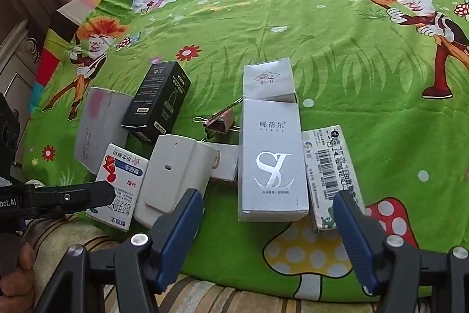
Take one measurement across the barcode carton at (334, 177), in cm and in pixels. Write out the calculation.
Physical span ≈ 3.3 cm
Opposite edges: (307, 182), (355, 174)
Apparent span = √((355 - 307)² + (182 - 174)²) = 49 px
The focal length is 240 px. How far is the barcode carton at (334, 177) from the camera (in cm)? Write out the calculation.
Depth = focal length × physical span / apparent span = 240 × 3.3 / 49 = 16.2 cm
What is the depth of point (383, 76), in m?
0.219
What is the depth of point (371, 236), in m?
0.077
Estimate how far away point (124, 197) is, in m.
0.172
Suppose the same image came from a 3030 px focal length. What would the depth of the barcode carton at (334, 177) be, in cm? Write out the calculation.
Depth = focal length × physical span / apparent span = 3030 × 3.3 / 49 = 204.1 cm
